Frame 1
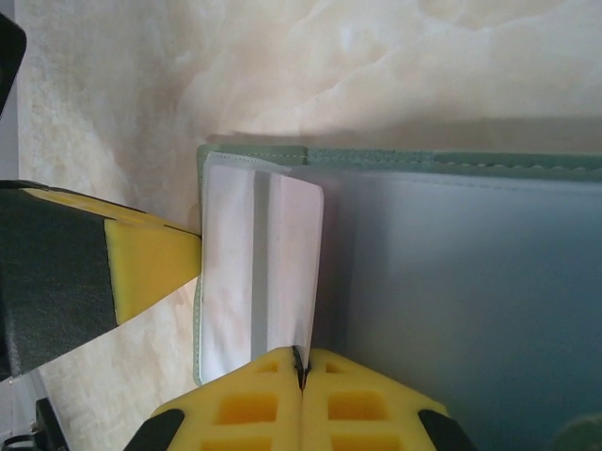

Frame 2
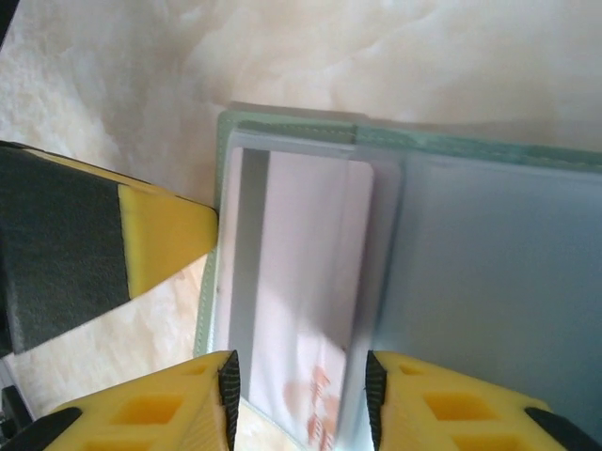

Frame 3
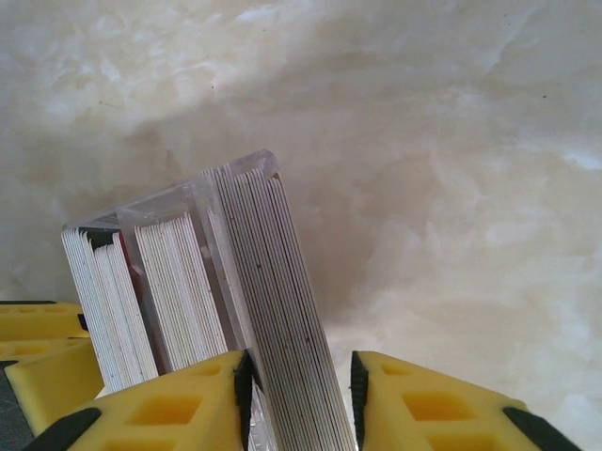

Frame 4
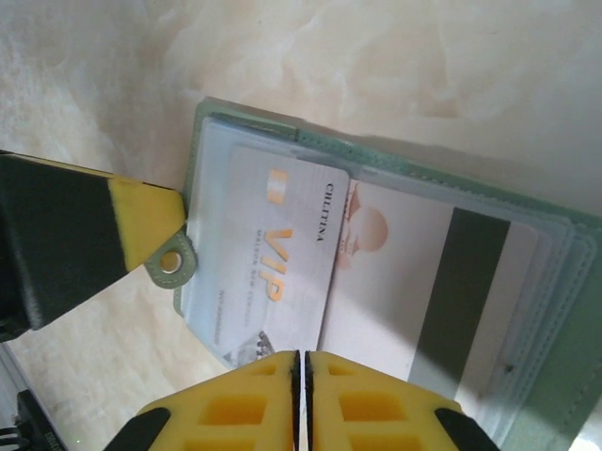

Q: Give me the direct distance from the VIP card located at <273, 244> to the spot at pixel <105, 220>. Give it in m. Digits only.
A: 0.060
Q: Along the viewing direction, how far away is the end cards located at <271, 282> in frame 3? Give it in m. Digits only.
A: 0.098
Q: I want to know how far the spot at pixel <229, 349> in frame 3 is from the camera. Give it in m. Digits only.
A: 0.108
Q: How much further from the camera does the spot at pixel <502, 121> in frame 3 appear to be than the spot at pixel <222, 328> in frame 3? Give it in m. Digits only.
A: 0.045
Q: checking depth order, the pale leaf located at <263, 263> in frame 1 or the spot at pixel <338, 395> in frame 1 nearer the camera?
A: spot at pixel <338, 395> in frame 1
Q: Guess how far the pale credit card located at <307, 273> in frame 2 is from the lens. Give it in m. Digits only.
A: 0.110
